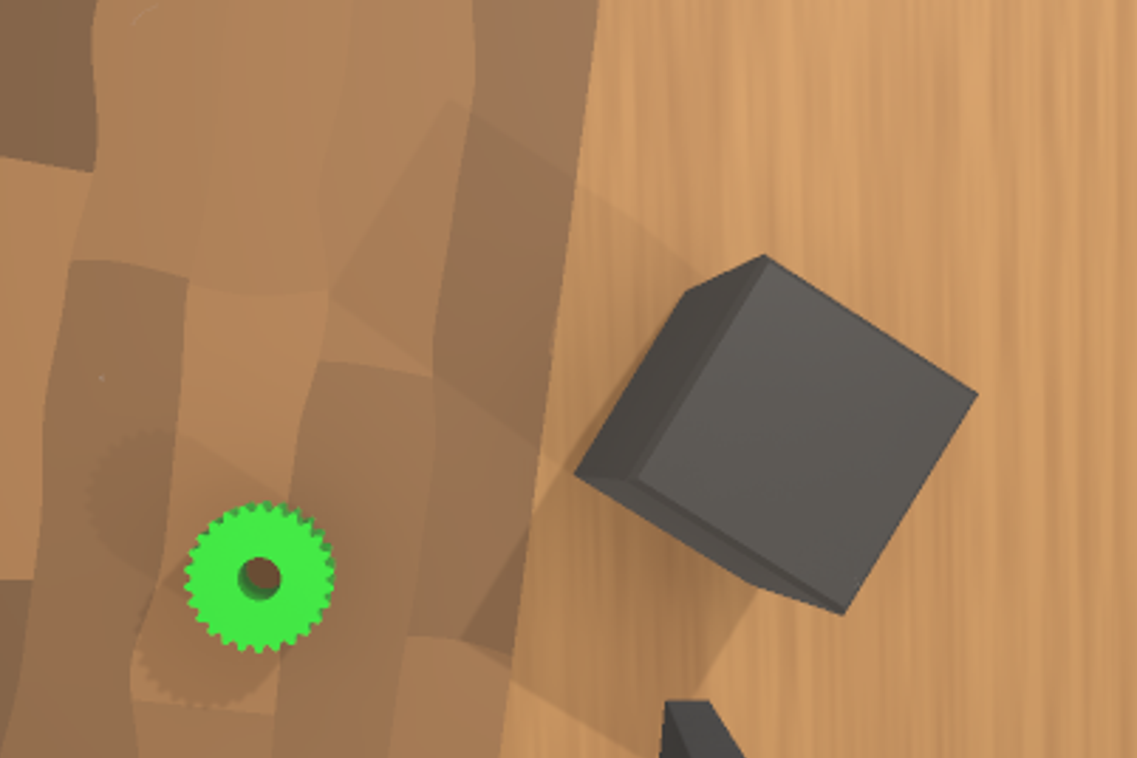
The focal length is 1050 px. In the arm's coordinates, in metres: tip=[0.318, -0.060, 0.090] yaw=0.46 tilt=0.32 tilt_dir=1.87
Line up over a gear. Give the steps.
Gear: at (250, 601)
Spot straight below the gripper: (339, 587)
Gap right in the image ≈ -0.020 m
Gap up in the image ≈ 0.001 m
Image right, in the arm's axes = (cos(yaw), sin(yaw)) = (cos(0.46), sin(0.46)) = (0.896, 0.444)
Image up, in the arm's axes = (-sin(yaw), cos(yaw)) = (-0.444, 0.896)
Move = gap right × image right + gap up × image up = -0.020 × (0.896, 0.444) + 0.001 × (-0.444, 0.896) = (-0.018, -0.008) m
Goal = tip + move = (0.318, -0.060) + (-0.018, -0.008) = (0.300, -0.068) m
Distance to move = √((-0.018)² + (-0.008)²) = 0.01970 m
Lined up before moving (within 0.02 m)? 0.01970 < 0.02, so yes
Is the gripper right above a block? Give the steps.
Block: at (776, 434)
Spot straight below the gripper: (339, 587)
Gap right in the image ≈ 0.089 m
Gap up in the image ≈ 0.037 m
Image right, in the arm's axes = (cos(yaw), sin(yaw)) = (cos(0.46), sin(0.46)) = (0.896, 0.444)
Image up, in the arm's axes = (-sin(yaw), cos(yaw)) = (-0.444, 0.896)
Move = gap right × image right + gap up × image up = 0.089 × (0.896, 0.444) + 0.037 × (-0.444, 0.896) = (0.063, 0.073) m
Goal = tip + move = (0.318, -0.060) + (0.063, 0.073) = (0.381, 0.013) m
Distance to move = √(0.063² + 0.073²) = 0.096 m
Lined up (within 0.02 m)? 0.096 ≥ 0.02, so no
